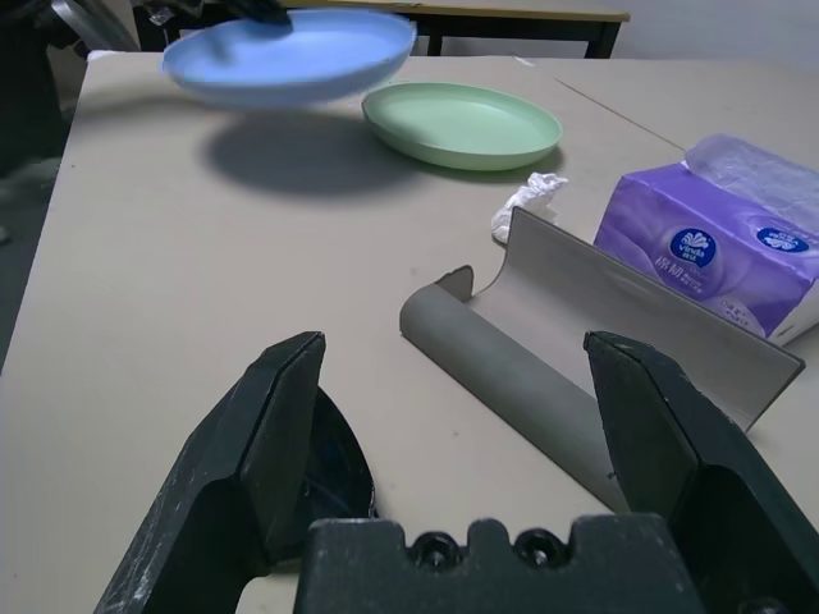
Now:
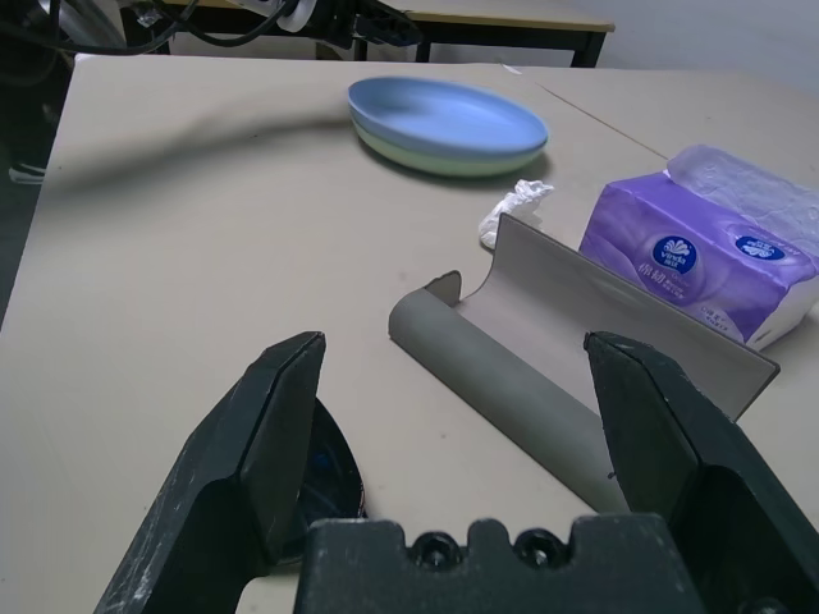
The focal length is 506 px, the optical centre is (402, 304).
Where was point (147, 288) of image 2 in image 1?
[158, 286]
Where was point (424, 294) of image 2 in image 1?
[435, 290]
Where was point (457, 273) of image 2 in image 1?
[469, 267]
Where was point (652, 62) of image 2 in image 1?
[668, 51]
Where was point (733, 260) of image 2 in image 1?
[754, 252]
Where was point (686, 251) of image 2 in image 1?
[705, 244]
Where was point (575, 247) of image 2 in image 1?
[590, 241]
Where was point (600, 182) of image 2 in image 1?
[616, 174]
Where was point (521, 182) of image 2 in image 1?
[534, 175]
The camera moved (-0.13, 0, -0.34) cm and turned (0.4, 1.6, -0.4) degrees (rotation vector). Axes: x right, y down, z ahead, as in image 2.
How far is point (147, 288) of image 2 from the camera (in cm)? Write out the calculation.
In image 1: (158, 286)
Lens distortion: small
With the camera's turn undone = (158, 286) rotated by (-0.4, -1.6, 0.4) degrees = (141, 288)
Shift in x = 141 - 147 = -6 px, too small to triangulate
Depth by eye: about 27.4 cm
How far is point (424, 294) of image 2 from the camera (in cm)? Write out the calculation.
In image 1: (435, 290)
Lens distortion: small
With the camera's turn undone = (435, 290) rotated by (-0.4, -1.6, 0.4) degrees = (421, 294)
Shift in x = 421 - 424 = -3 px, too small to triangulate
Depth by eye: about 26.2 cm
